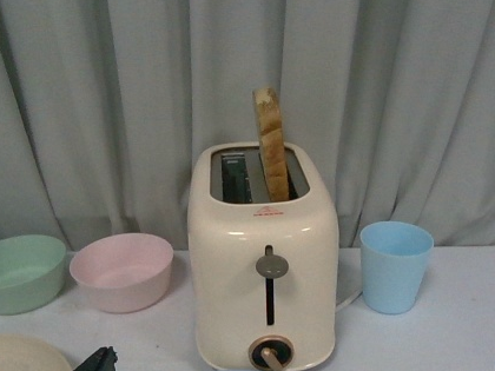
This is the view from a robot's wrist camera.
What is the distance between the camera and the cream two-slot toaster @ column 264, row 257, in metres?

I'd say 0.358 metres.

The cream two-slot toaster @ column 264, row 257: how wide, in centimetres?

Close to 12.3 centimetres.

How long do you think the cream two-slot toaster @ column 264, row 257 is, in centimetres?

Estimated 18.3 centimetres.

